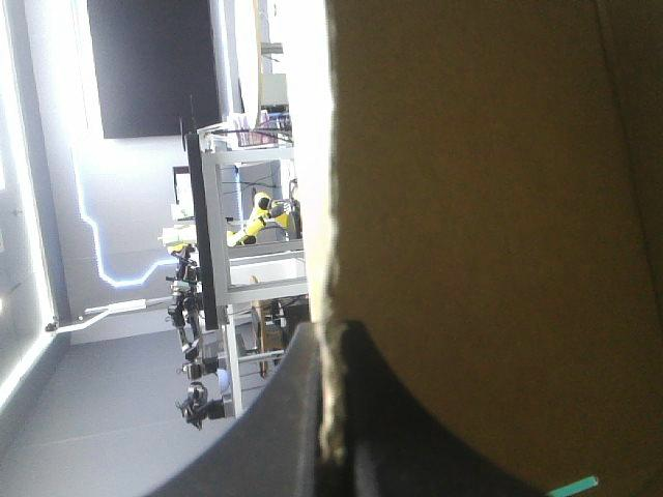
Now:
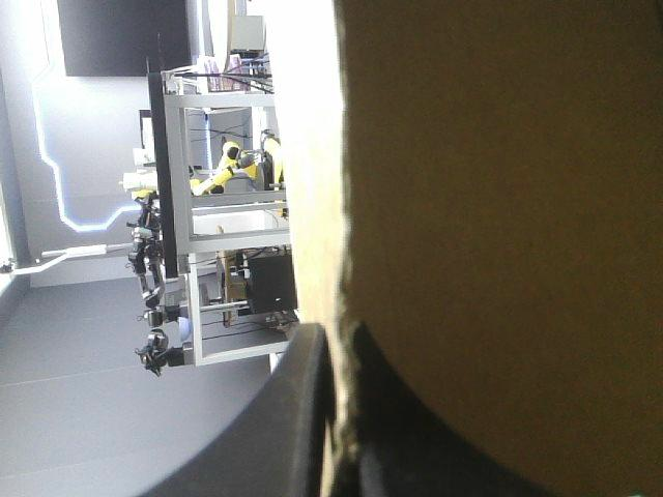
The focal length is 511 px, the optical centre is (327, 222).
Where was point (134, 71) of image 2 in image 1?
[167, 131]
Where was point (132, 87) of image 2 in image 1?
[165, 146]
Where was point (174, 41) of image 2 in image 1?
[205, 101]
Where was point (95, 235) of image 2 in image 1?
[134, 290]
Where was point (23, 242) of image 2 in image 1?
[64, 301]
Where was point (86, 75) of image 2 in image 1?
[123, 136]
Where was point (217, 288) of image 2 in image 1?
[252, 338]
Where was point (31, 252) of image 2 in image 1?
[72, 309]
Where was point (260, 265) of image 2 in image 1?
[295, 313]
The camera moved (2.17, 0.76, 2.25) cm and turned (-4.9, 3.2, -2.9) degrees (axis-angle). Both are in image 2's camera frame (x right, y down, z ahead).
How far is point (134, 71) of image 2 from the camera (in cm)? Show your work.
Match in image 1: (167, 131)
Lens distortion: small
With the camera's turn undone = (167, 131) rotated by (4.9, -3.2, 2.9) degrees = (138, 74)
Parallax in x = 138 - 134 = 4 px, too small to triangulate
Depth by eye ≈ 494.5 cm
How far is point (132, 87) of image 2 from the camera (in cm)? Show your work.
Match in image 1: (165, 146)
Lens distortion: small
With the camera's turn undone = (165, 146) rotated by (4.9, -3.2, 2.9) degrees = (135, 89)
Parallax in x = 135 - 132 = 3 px, too small to triangulate
Depth by eye ≈ 502.4 cm
